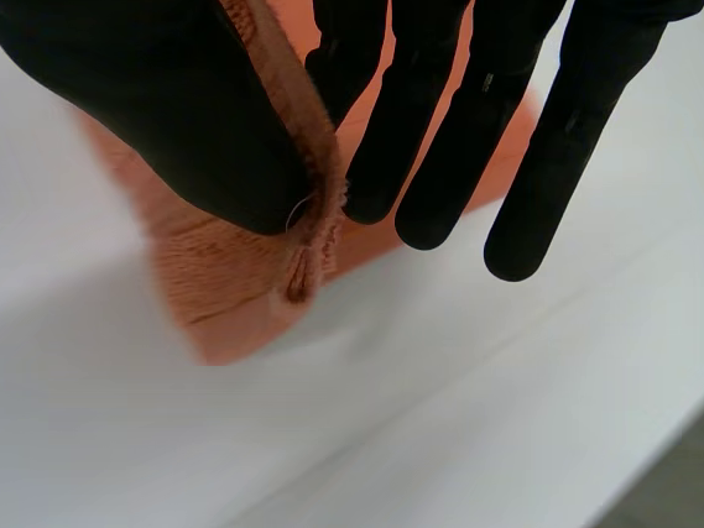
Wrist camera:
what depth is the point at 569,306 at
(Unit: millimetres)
320 mm
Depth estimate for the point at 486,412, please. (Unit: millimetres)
280 mm
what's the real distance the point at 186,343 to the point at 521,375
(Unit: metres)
0.195 m
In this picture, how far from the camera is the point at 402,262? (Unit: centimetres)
27.1 cm
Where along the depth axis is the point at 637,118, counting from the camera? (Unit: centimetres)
38.4 cm
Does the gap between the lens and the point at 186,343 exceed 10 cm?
Yes
